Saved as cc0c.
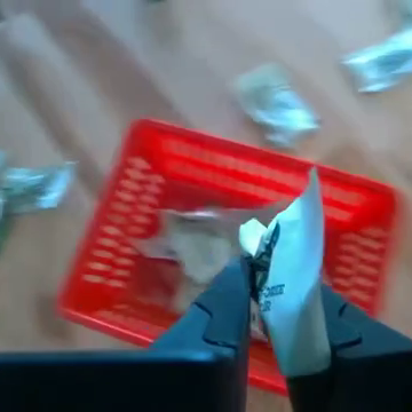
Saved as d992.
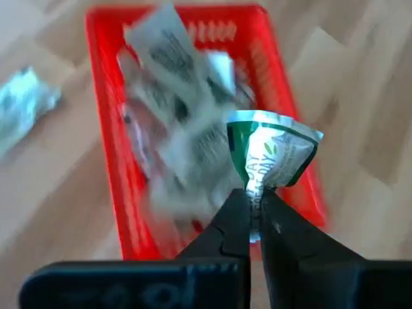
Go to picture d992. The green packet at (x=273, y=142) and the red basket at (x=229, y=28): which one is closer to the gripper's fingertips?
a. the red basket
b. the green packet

b.

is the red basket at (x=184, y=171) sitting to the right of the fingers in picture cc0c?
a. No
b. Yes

a.

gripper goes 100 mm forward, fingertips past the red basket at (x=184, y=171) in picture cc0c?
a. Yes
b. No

b.

